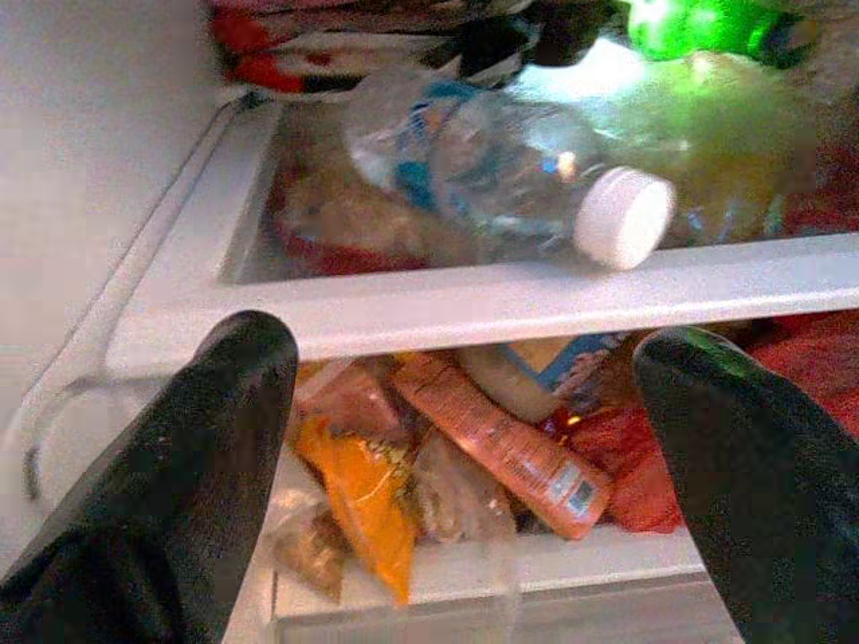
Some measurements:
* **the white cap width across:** 0.028 m
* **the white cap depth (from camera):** 0.164 m
